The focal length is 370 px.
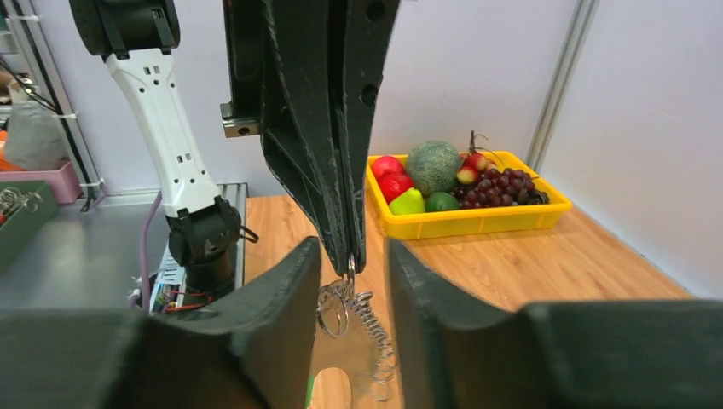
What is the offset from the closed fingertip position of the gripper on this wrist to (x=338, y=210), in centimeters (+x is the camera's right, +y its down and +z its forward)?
(-0.3, -1.5, 0.9)

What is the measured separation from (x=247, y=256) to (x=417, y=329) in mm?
578

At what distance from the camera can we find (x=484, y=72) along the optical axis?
81.0cm

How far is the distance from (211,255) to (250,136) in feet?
1.142

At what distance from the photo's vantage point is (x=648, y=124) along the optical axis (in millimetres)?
667

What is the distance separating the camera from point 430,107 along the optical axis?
82.5 cm

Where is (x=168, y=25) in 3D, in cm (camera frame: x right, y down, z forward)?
(-21.5, -20.0, 41.1)

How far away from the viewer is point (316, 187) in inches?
6.62

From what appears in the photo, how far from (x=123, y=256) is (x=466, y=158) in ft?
2.161

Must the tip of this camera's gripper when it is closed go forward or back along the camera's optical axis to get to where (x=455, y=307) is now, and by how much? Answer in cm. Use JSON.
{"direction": "back", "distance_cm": 7.2}

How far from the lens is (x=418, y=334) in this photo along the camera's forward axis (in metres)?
0.085

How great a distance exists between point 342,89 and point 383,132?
69.9 centimetres

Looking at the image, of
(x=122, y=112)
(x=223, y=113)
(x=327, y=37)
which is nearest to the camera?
(x=327, y=37)

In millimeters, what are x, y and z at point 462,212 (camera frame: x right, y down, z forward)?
(188, 18, 655)

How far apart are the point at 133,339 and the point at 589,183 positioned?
93.8 centimetres

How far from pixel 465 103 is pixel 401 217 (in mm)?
366

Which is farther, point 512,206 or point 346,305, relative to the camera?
point 512,206

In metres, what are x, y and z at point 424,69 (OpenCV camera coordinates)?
(0.141, -0.283, 0.775)

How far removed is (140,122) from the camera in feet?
1.413

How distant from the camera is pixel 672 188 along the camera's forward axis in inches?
25.02

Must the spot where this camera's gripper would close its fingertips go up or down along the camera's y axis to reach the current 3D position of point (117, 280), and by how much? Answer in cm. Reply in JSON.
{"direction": "down", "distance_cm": 10.2}

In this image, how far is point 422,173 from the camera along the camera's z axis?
2.427ft

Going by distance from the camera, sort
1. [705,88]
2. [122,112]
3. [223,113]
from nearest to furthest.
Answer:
[223,113] → [705,88] → [122,112]

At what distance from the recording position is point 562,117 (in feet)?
2.836

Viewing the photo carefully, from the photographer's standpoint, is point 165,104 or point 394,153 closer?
point 165,104

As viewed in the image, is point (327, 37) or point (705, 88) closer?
point (327, 37)

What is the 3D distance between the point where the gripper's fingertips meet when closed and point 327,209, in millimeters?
19
